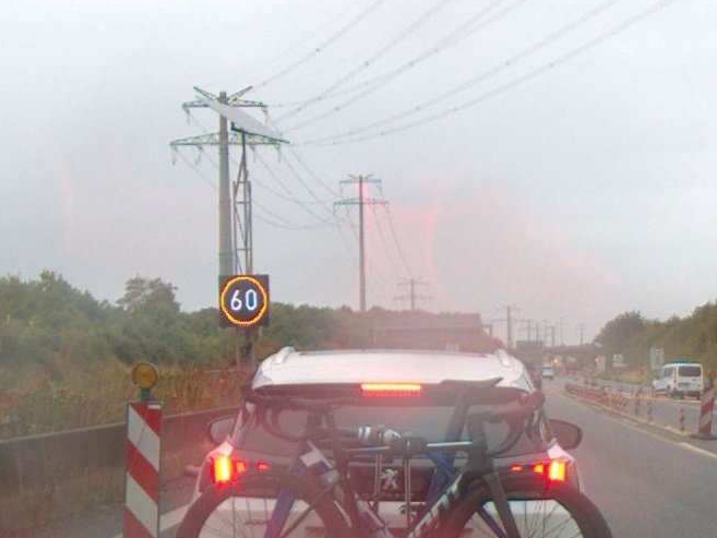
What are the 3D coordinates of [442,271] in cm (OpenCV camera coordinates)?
(31, 1, 654)

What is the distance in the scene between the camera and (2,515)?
1470 centimetres

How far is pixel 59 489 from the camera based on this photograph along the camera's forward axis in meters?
16.6

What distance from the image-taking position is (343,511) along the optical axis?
7015 millimetres

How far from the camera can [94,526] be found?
55.0 ft

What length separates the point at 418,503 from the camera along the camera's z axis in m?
7.03

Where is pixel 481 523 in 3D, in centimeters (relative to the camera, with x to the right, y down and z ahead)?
(50, 98, 706)

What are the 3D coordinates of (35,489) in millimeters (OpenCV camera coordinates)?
(-2979, 1944, 16376)

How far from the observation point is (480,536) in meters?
7.05

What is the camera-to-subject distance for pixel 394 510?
7016mm

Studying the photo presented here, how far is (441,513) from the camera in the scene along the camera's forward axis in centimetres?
639

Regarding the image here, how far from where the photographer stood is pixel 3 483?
1477 centimetres
